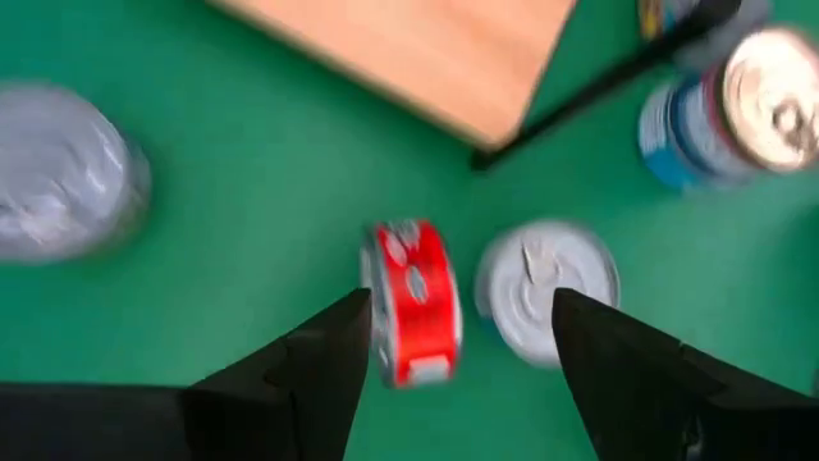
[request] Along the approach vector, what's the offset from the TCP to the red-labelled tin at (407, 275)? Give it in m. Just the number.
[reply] 0.070
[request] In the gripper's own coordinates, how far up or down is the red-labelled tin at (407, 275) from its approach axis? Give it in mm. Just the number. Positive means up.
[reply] -25
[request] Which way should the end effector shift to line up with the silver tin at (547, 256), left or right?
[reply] right
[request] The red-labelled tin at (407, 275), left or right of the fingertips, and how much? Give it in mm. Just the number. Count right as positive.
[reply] -13
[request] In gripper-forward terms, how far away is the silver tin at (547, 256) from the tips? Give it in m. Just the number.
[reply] 0.143
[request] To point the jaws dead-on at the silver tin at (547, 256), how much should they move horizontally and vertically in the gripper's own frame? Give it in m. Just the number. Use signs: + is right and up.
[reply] 0.073, -0.046
